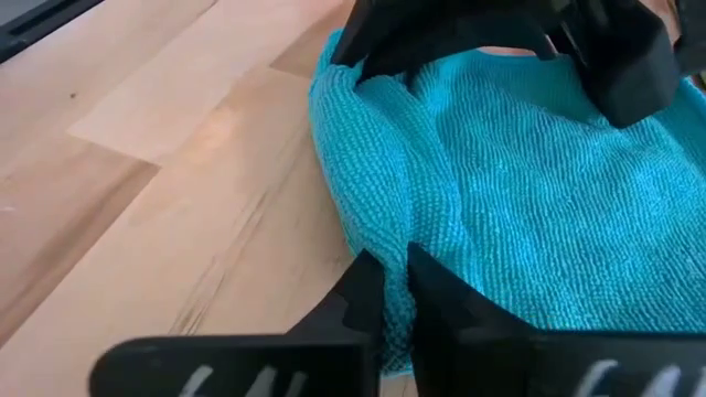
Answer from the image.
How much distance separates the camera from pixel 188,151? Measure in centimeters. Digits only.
12.9

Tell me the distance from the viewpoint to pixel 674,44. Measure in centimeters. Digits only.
16.4

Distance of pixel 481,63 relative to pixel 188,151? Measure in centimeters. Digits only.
13.1

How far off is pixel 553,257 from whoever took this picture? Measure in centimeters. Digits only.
11.9

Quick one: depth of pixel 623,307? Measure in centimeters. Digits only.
11.2

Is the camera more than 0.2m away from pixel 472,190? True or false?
false

